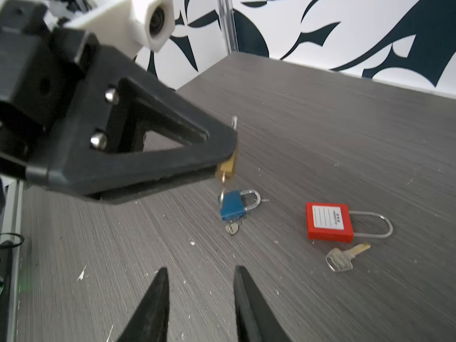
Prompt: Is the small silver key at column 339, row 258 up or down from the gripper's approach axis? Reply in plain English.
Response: For pointing at the small silver key at column 339, row 258, the required vertical shift in the gripper's own frame is down.

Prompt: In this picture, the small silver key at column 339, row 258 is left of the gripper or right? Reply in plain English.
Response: Horizontally, the small silver key at column 339, row 258 is offset from the gripper to the right.

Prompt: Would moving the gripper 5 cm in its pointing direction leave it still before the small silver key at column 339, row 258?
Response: yes

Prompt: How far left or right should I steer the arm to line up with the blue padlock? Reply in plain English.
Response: Lining my fingers up with the blue padlock takes a sideways move of 4.7 cm to the right.

